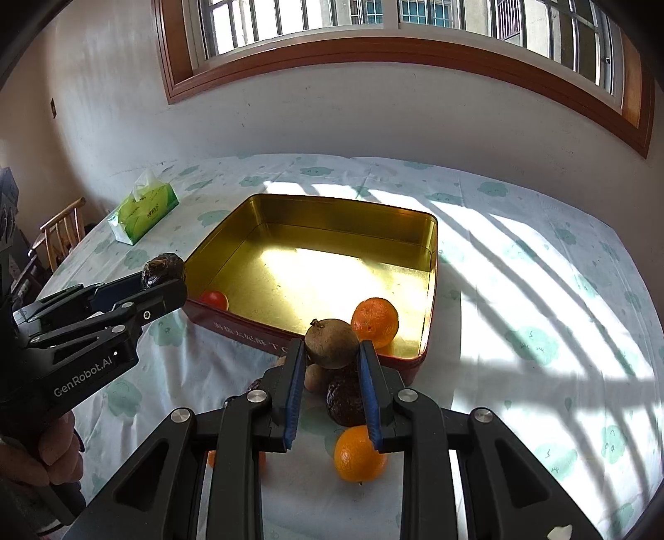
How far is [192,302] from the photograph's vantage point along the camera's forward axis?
7.73 inches

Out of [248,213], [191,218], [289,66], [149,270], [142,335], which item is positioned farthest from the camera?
[289,66]

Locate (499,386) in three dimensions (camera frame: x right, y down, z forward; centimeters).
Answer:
(14.4, 8.9, 16.9)

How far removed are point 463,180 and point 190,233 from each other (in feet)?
1.602

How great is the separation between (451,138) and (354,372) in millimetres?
576

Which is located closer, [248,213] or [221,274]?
[221,274]

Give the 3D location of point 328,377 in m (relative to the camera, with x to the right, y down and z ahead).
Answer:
(-0.002, 0.069, 0.175)

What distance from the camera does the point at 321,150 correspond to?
633 mm

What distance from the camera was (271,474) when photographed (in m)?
0.142

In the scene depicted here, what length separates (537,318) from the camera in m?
0.205

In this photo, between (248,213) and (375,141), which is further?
(375,141)

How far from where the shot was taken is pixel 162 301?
128 millimetres

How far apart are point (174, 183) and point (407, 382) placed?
672 mm

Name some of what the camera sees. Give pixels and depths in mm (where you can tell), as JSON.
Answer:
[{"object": "small brown fruit", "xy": [330, 342], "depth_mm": 109}, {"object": "wooden chair", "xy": [62, 232]}, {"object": "dark passion fruit", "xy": [344, 401], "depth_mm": 159}]

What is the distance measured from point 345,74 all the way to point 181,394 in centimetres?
67.8

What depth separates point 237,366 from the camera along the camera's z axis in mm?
205

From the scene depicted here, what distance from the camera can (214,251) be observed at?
27.3cm

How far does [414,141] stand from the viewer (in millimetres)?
527
